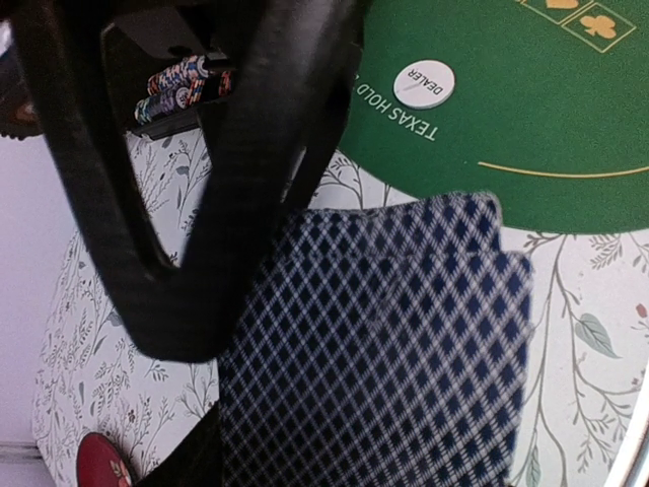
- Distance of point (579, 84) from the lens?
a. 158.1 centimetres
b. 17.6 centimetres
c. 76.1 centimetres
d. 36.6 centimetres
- b
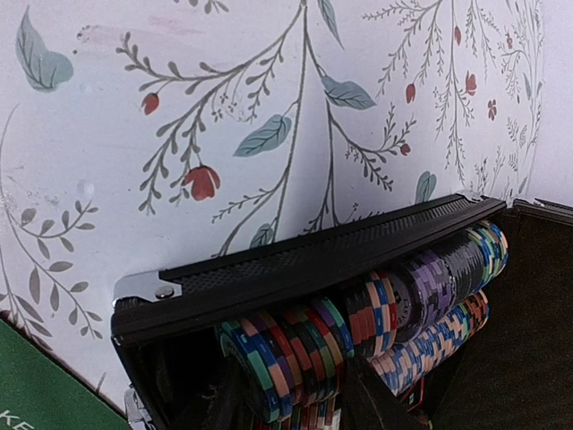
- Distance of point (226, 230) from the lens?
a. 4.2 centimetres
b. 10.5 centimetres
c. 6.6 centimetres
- b
